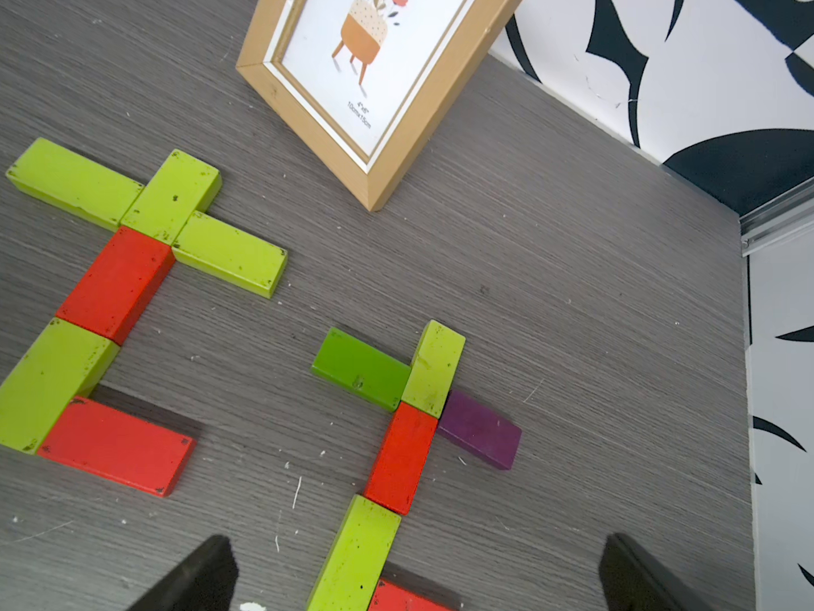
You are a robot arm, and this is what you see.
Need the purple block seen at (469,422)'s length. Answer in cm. 5.9 cm
